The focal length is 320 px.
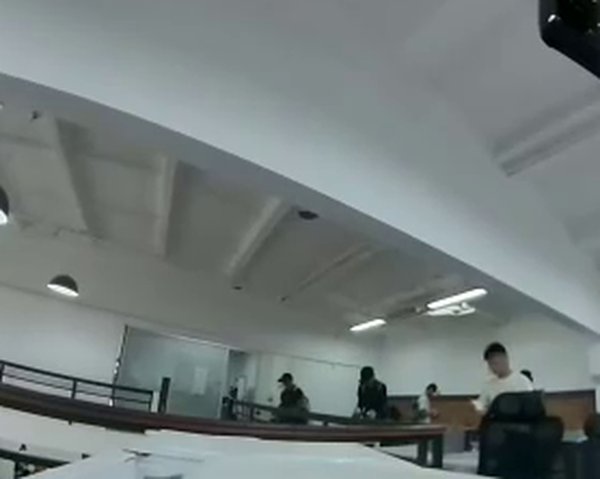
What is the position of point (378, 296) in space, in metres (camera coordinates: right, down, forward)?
(1.449, 1.061, 5.973)

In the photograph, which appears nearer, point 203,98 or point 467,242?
point 203,98

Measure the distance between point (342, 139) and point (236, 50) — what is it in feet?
2.66

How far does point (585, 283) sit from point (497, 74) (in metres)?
2.96

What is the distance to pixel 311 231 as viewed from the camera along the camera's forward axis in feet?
16.51

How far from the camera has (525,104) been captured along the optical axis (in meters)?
2.42

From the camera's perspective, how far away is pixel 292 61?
2.08 metres

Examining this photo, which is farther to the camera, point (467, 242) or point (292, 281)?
point (292, 281)

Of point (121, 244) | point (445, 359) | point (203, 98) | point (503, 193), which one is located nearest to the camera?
point (203, 98)

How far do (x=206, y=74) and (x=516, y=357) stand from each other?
527.8 centimetres

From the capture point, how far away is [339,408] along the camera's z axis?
17.479ft

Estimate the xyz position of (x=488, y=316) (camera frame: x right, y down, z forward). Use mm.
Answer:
(3085, 1215, 4663)

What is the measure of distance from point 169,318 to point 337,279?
10.587 ft

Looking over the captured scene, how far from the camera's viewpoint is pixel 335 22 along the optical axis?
2.39m

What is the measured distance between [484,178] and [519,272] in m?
0.93

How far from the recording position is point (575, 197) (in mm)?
2955

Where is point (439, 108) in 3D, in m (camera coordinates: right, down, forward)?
(1.131, -1.189, 2.655)

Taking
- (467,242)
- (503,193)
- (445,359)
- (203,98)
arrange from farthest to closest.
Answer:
(445,359), (503,193), (467,242), (203,98)

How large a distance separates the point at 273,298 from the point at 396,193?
5.30 metres

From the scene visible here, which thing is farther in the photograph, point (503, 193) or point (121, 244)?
point (121, 244)

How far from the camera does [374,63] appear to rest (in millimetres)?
2443

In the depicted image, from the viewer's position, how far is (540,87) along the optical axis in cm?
223.7

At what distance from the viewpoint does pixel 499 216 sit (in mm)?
2544
